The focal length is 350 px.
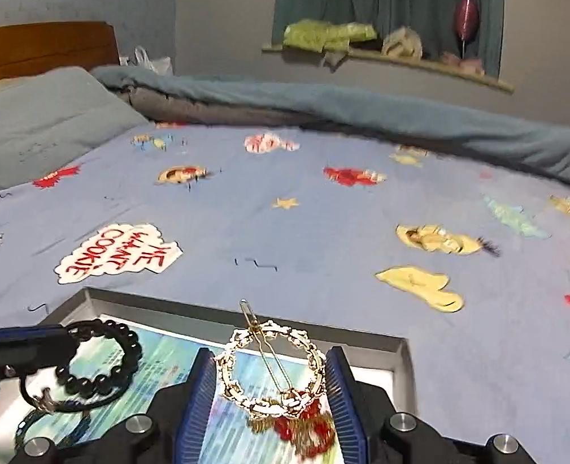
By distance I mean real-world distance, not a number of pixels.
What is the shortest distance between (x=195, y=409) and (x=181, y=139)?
3.042 ft

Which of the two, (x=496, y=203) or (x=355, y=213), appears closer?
(x=355, y=213)

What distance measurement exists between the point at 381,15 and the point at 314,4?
0.51 m

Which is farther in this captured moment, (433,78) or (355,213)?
(433,78)

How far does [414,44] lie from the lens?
78.40 inches

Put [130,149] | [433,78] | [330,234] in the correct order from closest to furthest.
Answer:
[330,234] < [130,149] < [433,78]

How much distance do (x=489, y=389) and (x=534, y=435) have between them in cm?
5.7

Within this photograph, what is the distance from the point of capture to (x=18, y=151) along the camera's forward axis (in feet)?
2.15

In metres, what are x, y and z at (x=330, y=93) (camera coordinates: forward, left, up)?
(1.062, -0.150, 0.452)

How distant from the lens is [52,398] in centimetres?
20.5

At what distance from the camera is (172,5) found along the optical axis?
197.3 centimetres

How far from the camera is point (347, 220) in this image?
19.88 inches

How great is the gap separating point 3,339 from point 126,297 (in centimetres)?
17.8

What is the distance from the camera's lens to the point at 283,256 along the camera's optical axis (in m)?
0.41

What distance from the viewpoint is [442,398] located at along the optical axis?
8.60 inches

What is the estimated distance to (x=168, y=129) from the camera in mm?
999

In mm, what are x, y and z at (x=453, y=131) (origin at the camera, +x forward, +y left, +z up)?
(951, -516, 319)

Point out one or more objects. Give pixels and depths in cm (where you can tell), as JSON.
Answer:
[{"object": "bedspread", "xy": [300, 243], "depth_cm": 43.8}, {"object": "rolled blanket", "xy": [357, 107], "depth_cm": 104.2}, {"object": "round gold hair clip", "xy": [272, 367]}, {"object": "dark bracelet", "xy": [46, 426]}]
